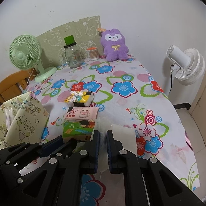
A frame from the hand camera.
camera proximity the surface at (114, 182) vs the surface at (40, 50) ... The surface at (114, 182)
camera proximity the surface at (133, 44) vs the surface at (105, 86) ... The surface at (105, 86)
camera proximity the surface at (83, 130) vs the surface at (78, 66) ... The surface at (83, 130)
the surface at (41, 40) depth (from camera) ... 46.6 cm
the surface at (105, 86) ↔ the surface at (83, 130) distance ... 20.5 cm
